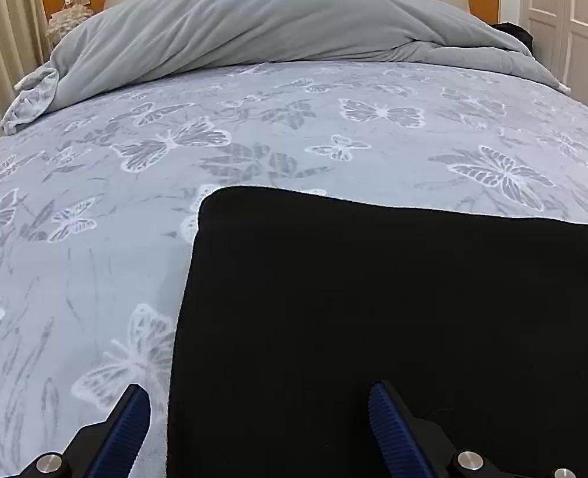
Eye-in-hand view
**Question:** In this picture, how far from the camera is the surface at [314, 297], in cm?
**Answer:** 15.8 cm

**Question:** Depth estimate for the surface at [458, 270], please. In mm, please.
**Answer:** 168 mm

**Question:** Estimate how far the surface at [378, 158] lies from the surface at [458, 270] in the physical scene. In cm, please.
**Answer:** 21.3 cm

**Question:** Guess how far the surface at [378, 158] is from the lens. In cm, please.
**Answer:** 35.8 cm

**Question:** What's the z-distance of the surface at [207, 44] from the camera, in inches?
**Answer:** 30.2 in

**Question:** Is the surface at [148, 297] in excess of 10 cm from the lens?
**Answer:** Yes

